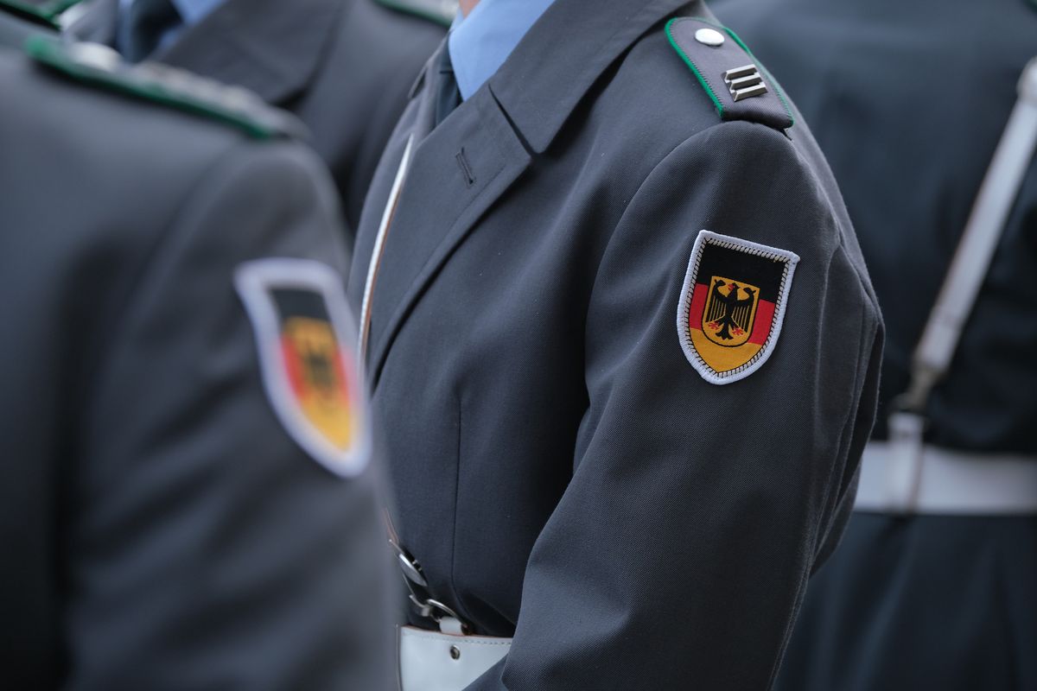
What depth would a depth sensor at the camera report for the epaulette at column 164, row 87?
Answer:
884 millimetres
What depth would a depth sensor at the camera report for the white patch border at column 274, row 358?
Answer:
842 millimetres
What depth would a depth sensor at the camera report for the jacket lapel at column 439, row 202?
Answer:
1362 millimetres
